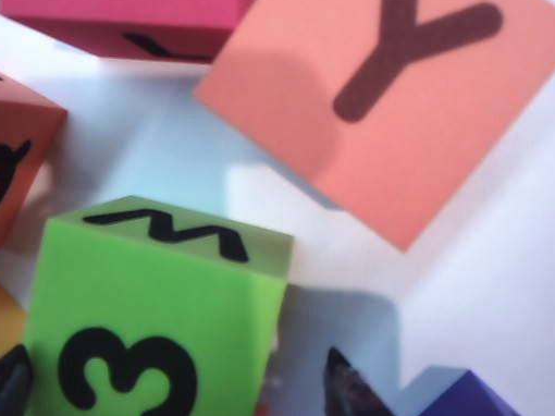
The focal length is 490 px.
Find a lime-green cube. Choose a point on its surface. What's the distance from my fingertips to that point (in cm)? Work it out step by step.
Where the fingertips would meet: pixel (174, 366), depth: about 9.5 cm
Lime-green cube: pixel (156, 296), depth: about 9.8 cm
Ahead = object depth - fingertip depth = 9.8 - 9.5 = 0.3 cm
Right of the fingertips: about -0.4 cm
Down from the fingertips: about -1.2 cm
Straight-line distance = sqrt(ahead^2 + right^2 + down^2) = sqrt(0.3^2 + (-0.4)^2 + (-1.2)^2) = 1.3 cm
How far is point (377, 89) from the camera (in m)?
0.089
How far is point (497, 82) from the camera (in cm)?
8.6
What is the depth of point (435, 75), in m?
0.087
